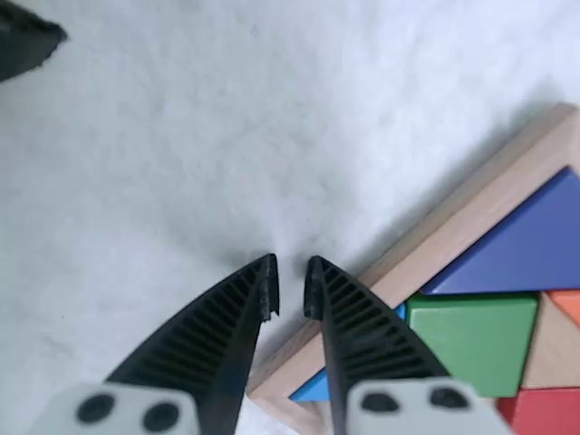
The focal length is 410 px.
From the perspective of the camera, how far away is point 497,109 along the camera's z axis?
0.118 metres

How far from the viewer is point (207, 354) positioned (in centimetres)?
9.1

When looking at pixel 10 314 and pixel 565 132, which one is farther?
pixel 10 314

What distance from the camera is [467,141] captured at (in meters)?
0.121

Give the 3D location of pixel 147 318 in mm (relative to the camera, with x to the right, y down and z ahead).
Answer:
(-53, 35, 142)

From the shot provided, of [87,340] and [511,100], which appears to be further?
[87,340]

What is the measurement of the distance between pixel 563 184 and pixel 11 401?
19.9 cm

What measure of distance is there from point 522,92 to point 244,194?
86 millimetres

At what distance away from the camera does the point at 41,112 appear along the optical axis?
11.5cm

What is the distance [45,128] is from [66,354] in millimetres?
81

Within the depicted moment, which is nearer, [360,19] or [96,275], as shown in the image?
[360,19]

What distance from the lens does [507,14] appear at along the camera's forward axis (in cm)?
10.9

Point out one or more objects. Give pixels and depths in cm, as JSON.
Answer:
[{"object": "tray", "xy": [454, 236], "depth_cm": 11.7}]

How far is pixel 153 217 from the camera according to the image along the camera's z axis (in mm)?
128

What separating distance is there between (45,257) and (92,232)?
0.71 inches

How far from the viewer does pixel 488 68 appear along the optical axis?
0.114m

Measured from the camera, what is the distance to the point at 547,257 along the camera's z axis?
11.8cm

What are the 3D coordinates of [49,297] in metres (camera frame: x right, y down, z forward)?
(-0.083, 0.026, 0.136)
